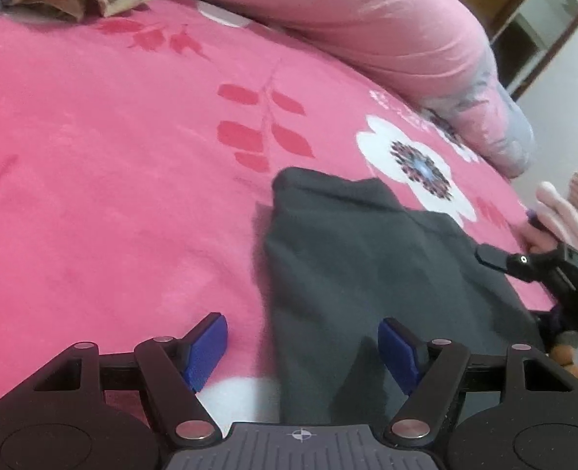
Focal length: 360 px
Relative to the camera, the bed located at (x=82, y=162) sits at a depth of 173 millimeters.
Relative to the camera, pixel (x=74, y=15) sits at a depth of 274 millimeters.
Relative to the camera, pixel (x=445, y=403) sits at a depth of 68 millimeters.
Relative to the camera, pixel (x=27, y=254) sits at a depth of 122 millimeters.
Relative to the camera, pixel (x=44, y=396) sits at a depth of 63 millimeters.
